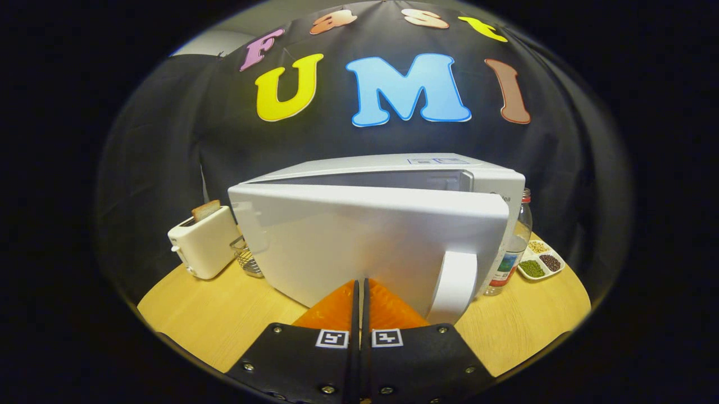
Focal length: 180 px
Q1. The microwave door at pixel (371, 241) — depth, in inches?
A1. It's roughly 4.8 in from the lens.

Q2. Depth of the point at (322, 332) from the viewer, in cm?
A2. It's 6.5 cm away.

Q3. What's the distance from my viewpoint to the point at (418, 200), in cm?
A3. 10.2 cm from the camera.

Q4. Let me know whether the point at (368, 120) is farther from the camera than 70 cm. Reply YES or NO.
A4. NO

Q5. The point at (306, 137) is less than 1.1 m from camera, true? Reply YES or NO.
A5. YES

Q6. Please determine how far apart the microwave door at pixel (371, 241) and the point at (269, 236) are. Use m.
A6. Roughly 0.136 m.

